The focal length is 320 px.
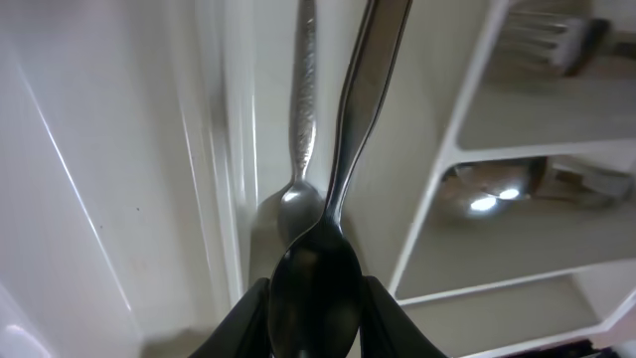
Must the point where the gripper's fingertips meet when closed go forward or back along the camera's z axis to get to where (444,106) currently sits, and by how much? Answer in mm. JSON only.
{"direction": "forward", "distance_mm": 19}

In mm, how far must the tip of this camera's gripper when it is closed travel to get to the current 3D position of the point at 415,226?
70

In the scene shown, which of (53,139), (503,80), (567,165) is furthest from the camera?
(567,165)

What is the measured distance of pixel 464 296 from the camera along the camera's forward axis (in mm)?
300

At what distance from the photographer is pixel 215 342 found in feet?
0.19

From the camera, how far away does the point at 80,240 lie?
0.16 m

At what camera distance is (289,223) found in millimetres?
186

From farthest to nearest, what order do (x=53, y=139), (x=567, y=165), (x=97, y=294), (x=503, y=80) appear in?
(x=567, y=165), (x=97, y=294), (x=503, y=80), (x=53, y=139)

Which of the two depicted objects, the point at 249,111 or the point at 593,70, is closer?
the point at 249,111

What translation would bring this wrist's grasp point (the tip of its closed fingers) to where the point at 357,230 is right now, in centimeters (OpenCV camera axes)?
(2.3, -0.5, 9.0)

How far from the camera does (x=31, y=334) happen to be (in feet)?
0.64

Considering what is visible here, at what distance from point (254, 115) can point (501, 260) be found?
0.606 feet

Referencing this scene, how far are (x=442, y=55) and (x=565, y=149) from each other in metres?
0.08

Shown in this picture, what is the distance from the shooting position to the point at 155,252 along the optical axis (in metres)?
0.18

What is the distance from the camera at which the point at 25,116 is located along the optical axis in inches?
4.86

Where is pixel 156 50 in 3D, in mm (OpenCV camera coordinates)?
(-61, -49, 121)

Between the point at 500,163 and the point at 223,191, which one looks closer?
the point at 223,191

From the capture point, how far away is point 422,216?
0.14 m

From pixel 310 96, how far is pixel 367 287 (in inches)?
3.71

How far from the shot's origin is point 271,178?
0.17m

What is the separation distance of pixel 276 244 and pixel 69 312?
130mm

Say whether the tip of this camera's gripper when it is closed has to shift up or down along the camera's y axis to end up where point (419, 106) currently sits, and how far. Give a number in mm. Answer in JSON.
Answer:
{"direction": "up", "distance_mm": 62}

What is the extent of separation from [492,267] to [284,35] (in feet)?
0.62

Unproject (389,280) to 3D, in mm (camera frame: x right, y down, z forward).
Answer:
(37, 53, 170)

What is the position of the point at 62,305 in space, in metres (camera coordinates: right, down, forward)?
(-0.150, 0.073, 0.186)

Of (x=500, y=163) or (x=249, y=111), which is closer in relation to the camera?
(x=249, y=111)

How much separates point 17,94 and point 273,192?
0.11 metres
